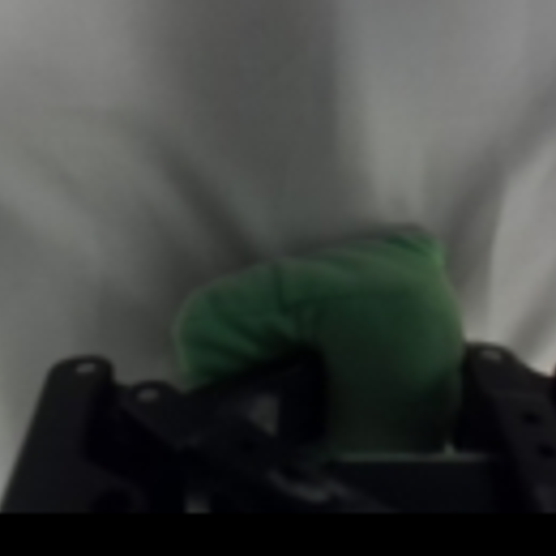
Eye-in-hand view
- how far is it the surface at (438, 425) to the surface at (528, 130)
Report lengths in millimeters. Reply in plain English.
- Measured in 3D, the distance from the surface at (438, 425) to the surface at (528, 130) is 103 millimeters.
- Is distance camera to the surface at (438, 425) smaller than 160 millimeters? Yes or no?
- yes
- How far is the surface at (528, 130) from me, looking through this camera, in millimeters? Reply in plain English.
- The distance from the camera to the surface at (528, 130) is 167 millimeters.
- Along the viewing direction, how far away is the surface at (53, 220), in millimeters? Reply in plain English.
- The surface at (53, 220) sits 142 millimeters from the camera.
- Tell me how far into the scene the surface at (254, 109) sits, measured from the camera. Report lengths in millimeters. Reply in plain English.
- From the viewpoint of this photo, the surface at (254, 109) is 147 millimeters away.
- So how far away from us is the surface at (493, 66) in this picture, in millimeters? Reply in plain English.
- The distance between the camera and the surface at (493, 66) comes out to 160 millimeters.
